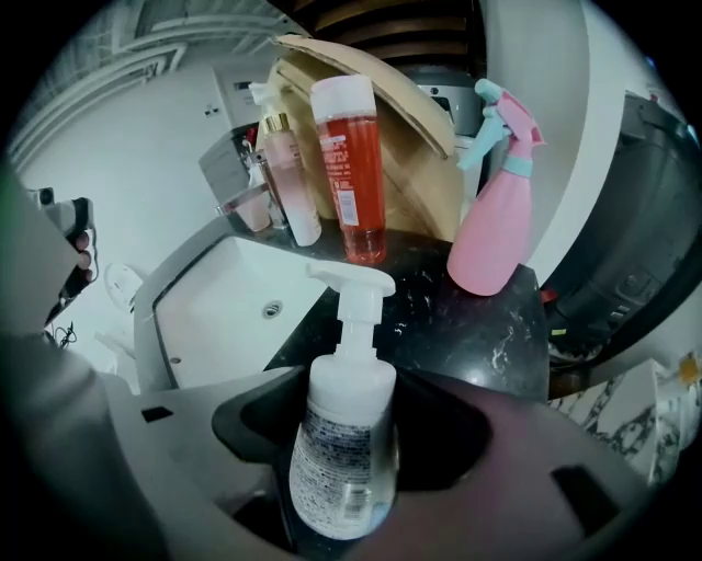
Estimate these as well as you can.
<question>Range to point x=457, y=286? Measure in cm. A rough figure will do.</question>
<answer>19 centimetres</answer>
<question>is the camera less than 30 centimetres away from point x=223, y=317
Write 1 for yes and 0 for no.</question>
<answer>0</answer>
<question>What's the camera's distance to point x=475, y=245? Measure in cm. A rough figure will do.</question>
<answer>15 centimetres</answer>
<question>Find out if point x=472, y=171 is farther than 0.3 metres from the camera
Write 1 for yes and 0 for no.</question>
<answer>1</answer>
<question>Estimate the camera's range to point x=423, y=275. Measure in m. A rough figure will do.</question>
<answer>0.21 metres</answer>
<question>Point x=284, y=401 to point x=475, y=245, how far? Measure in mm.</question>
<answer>212 millimetres</answer>
